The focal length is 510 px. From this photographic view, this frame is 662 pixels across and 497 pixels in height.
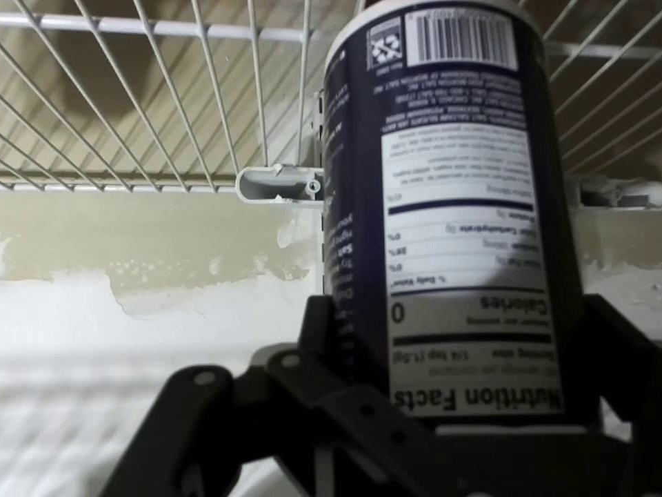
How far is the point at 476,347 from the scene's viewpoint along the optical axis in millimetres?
122

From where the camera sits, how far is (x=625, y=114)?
366mm

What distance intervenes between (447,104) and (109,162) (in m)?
0.353

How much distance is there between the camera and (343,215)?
0.490ft

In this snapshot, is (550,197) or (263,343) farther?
(263,343)

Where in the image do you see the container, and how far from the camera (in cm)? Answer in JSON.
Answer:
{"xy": [467, 227], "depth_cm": 13.2}

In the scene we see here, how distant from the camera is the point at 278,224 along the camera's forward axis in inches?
19.84

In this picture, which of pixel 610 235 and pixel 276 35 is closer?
pixel 276 35

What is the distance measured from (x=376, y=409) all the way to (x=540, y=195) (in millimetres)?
82

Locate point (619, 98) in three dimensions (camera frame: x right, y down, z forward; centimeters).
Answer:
(20.2, -10.5, 34.4)

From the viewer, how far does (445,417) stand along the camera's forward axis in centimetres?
11.9

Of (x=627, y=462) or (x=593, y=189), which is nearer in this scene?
(x=627, y=462)

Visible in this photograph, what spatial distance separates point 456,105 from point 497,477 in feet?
0.333

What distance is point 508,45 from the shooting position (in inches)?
5.95

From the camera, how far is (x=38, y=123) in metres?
0.352

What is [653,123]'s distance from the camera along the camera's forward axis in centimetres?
38.5

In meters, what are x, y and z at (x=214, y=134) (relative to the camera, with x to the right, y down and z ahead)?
(-0.084, -0.082, 0.374)

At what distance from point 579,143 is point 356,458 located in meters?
0.395
